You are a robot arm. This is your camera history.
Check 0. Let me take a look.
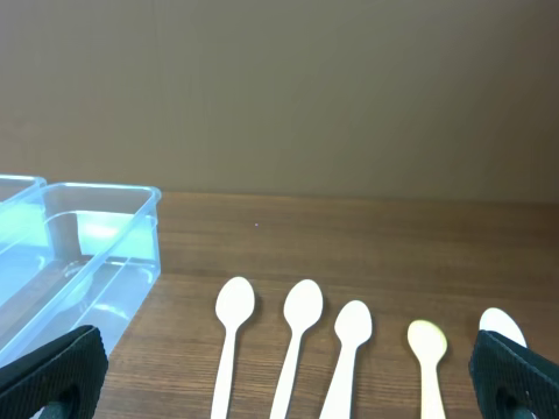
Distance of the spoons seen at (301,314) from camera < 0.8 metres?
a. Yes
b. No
a.
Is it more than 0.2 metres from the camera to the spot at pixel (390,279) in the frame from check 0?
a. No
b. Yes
b.
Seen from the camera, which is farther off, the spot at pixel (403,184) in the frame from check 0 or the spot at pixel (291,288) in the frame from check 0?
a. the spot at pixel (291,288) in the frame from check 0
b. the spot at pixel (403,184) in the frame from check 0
b.
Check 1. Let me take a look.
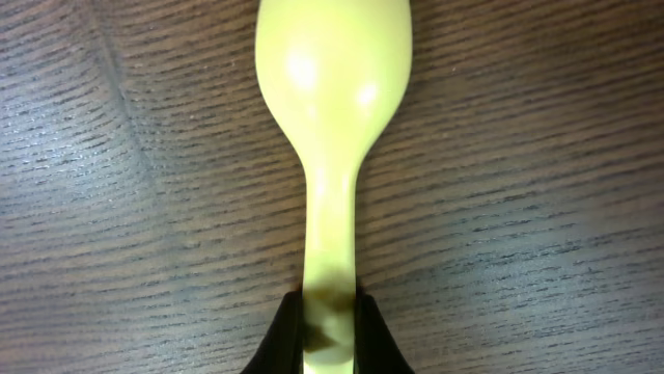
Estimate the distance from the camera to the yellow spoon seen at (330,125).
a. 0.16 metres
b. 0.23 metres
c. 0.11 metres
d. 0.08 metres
d.
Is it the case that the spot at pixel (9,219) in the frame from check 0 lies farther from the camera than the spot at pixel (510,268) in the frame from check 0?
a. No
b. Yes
a.
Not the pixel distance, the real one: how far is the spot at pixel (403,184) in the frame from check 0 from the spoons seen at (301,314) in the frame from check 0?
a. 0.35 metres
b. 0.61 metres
a.
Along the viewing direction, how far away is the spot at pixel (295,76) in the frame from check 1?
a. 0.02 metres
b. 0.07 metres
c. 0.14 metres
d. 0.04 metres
b.
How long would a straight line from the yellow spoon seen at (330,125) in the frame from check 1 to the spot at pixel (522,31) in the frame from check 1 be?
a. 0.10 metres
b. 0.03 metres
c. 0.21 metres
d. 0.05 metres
d.
